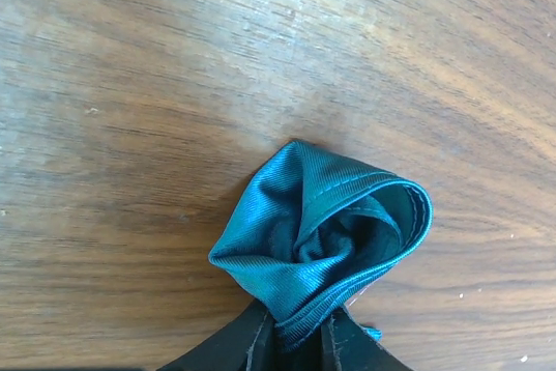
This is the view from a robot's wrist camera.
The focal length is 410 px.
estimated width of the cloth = 51 mm.
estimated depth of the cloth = 109 mm.
